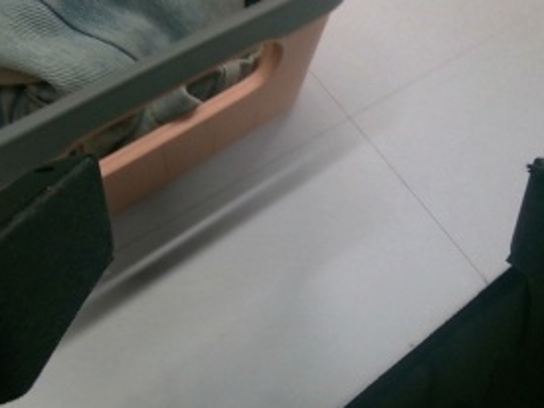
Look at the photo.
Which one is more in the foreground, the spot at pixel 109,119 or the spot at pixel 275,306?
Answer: The spot at pixel 109,119 is the nearer one.
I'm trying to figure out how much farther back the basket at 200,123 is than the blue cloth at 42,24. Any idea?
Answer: The basket at 200,123 sits 0.029 m further back.
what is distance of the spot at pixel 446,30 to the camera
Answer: 0.260 m, roughly.
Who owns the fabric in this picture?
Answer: The photo can't tell me who owns it.
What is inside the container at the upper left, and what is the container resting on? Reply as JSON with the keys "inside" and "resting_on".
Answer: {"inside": "folded or bunched cloth", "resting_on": "pale tiled surface"}
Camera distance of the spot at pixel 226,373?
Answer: I'd say 0.172 m.
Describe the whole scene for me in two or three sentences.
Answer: A peach-coloured basket with a grey rim and a handle slot sits at the upper left, holding some bluish, denim-like fabric. It stands on a pale surface with thin lines like tile joints, and it casts a soft shadow. Dark gripper jaws show at the left and right edges of the view.
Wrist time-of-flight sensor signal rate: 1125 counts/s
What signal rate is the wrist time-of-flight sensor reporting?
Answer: It is reporting a signal rate of 1125 counts/s.
